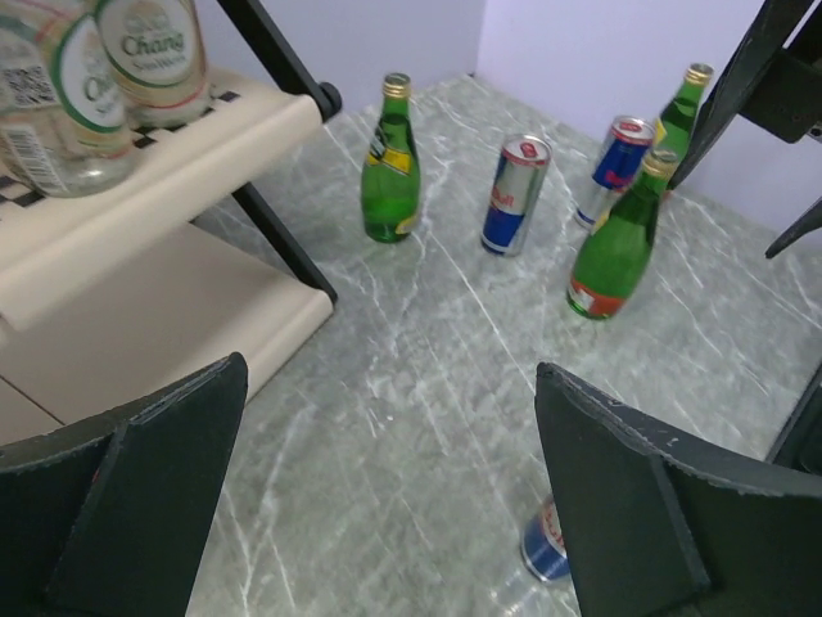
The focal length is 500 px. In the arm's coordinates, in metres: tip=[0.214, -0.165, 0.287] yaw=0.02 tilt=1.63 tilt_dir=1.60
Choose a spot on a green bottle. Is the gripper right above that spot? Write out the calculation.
Green bottle: pixel (614, 256)
Spot straight below the gripper: (371, 604)
Offset right in the image ≈ 0.214 m
Offset up in the image ≈ 0.284 m
Image right, in the arm's axes = (cos(yaw), sin(yaw)) = (cos(0.02), sin(0.02)) = (1.000, 0.020)
Image up, in the arm's axes = (-sin(yaw), cos(yaw)) = (-0.020, 1.000)
Move = offset right × image right + offset up × image up = 0.214 × (1.000, 0.020) + 0.284 × (-0.020, 1.000) = (0.208, 0.288) m
New position = tip + move = (0.214, -0.165) + (0.208, 0.288) = (0.422, 0.123) m
Length of the move = √(0.208² + 0.288²) = 0.355 m
Lined up (within 0.02 m)? 0.355 ≥ 0.02, so no
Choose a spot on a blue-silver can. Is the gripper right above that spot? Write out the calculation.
Blue-silver can: pixel (543, 546)
Spot straight below the gripper: (371, 604)
Offset right in the image ≈ 0.120 m
Offset up in the image ≈ 0.034 m
Image right, in the arm's axes = (cos(yaw), sin(yaw)) = (cos(0.02), sin(0.02)) = (1.000, 0.020)
Image up, in the arm's axes = (-sin(yaw), cos(yaw)) = (-0.020, 1.000)
Move = offset right × image right + offset up × image up = 0.120 × (1.000, 0.020) + 0.034 × (-0.020, 1.000) = (0.119, 0.036) m
New position = tip + move = (0.214, -0.165) + (0.119, 0.036) = (0.333, -0.129) m
Length of the move = √(0.119² + 0.036²) = 0.124 m
Lined up (within 0.02 m)? 0.124 ≥ 0.02, so no
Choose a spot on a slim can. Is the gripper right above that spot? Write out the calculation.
Slim can: pixel (527, 154)
Spot straight below the gripper: (371, 604)
Offset right in the image ≈ 0.130 m
Offset up in the image ≈ 0.377 m
Image right, in the arm's axes = (cos(yaw), sin(yaw)) = (cos(0.02), sin(0.02)) = (1.000, 0.020)
Image up, in the arm's axes = (-sin(yaw), cos(yaw)) = (-0.020, 1.000)
Move = offset right × image right + offset up × image up = 0.130 × (1.000, 0.020) + 0.377 × (-0.020, 1.000) = (0.122, 0.380) m
New position = tip + move = (0.214, -0.165) + (0.122, 0.380) = (0.336, 0.215) m
Length of the move = √(0.122² + 0.380²) = 0.399 m
Lined up (within 0.02 m)? 0.399 ≥ 0.02, so no
